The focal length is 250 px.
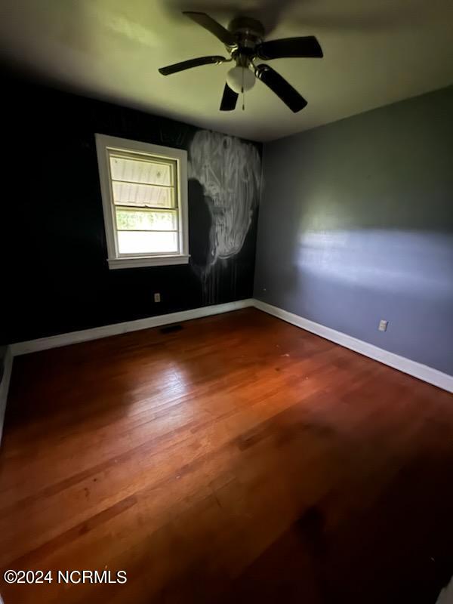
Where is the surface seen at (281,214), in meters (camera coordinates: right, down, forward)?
(0.76, -1.21, 3.47)

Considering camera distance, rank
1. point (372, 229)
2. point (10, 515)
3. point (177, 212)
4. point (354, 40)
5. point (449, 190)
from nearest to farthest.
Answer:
point (10, 515) < point (354, 40) < point (449, 190) < point (372, 229) < point (177, 212)

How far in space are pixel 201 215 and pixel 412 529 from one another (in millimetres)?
3286

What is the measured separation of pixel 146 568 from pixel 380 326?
2.61m

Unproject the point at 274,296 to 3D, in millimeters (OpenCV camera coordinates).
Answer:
(720, -85, 3793)

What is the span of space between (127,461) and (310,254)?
9.31 ft

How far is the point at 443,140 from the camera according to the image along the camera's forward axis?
2.03 meters

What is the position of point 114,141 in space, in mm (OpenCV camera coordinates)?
(-1136, -1625, 2557)

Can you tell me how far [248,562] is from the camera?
3.45 feet

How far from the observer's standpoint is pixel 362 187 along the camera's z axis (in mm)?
2572

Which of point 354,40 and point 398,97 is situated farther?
point 398,97

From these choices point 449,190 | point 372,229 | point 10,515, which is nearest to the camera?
point 10,515

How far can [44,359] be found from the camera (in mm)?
2461

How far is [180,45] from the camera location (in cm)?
161

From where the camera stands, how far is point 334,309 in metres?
3.02

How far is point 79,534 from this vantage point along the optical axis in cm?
113

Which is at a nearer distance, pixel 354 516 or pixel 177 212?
pixel 354 516

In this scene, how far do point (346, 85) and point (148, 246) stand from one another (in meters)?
2.43

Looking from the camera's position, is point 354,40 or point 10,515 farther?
point 354,40

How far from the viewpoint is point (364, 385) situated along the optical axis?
2242 millimetres

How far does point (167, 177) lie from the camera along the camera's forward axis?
9.97 ft

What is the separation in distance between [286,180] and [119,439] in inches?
132

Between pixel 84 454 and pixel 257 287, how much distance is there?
3.09 metres
